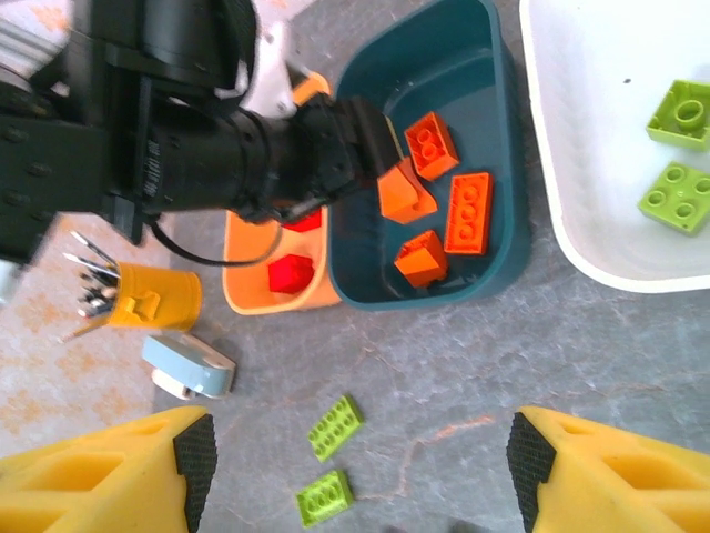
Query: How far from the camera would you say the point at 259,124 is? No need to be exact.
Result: 24 cm.
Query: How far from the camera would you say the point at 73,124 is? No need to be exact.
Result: 16 cm.
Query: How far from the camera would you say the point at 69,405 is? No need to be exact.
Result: 66 cm.
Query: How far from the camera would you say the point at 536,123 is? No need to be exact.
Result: 27 cm.
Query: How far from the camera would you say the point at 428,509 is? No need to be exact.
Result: 34 cm.
